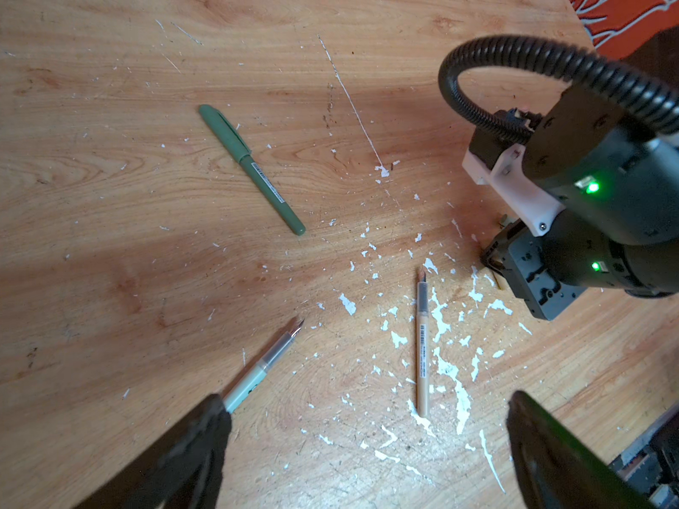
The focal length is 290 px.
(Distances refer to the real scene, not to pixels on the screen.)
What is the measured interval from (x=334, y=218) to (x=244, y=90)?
0.151 meters

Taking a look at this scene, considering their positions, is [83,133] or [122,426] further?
[83,133]

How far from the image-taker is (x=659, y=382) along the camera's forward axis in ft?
1.074

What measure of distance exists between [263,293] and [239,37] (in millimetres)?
255

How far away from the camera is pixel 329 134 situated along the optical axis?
0.989ft

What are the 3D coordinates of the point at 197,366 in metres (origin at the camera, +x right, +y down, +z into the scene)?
(-0.103, 0.077, 0.223)

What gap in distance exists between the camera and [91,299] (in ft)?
0.715

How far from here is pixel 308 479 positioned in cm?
22.1

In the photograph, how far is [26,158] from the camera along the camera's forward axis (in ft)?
0.757

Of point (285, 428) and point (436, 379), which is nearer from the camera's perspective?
point (285, 428)

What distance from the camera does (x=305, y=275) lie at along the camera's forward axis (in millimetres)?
258

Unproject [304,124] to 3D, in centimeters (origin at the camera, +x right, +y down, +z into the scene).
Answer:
(-3.5, -12.7, 29.7)

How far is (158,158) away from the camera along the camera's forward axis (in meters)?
0.253

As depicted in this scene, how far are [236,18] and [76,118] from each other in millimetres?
180

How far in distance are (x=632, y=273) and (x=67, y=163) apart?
398 millimetres

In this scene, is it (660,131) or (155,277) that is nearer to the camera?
(660,131)

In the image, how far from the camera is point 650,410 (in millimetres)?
313

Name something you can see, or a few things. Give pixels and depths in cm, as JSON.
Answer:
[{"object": "pale green pen", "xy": [263, 366], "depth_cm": 22.4}, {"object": "tan pen", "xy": [422, 348], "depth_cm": 25.6}, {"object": "dark green pen", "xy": [253, 169], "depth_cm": 26.0}]
